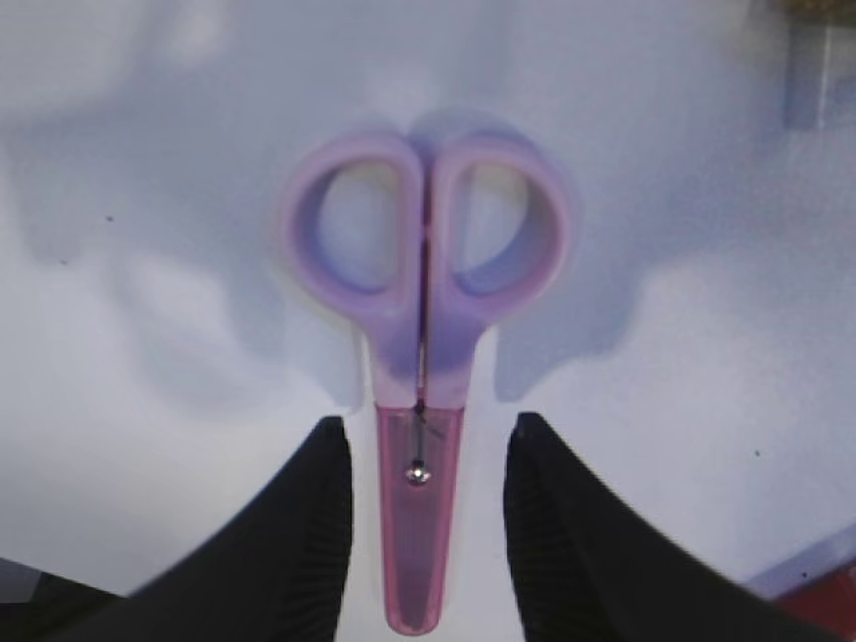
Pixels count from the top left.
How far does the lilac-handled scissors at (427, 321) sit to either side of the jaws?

0.1 cm right

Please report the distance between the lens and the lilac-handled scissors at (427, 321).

about 12.9 cm

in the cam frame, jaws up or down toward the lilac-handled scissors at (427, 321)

up

